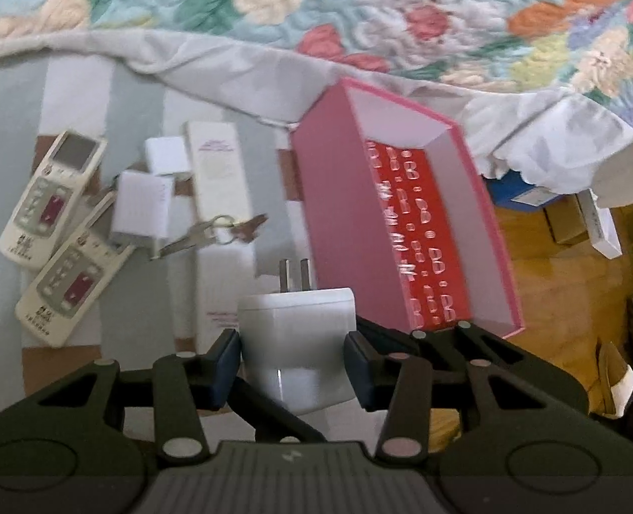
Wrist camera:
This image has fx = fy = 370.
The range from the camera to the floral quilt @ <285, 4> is 29.8 centimeters.
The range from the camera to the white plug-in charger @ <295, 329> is 14.9 centimeters.
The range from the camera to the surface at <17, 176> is 26.4 centimeters.
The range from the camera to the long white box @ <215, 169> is 35.9 centimeters.
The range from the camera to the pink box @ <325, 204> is 38.2 centimeters.
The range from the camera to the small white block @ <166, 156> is 32.8 centimeters.
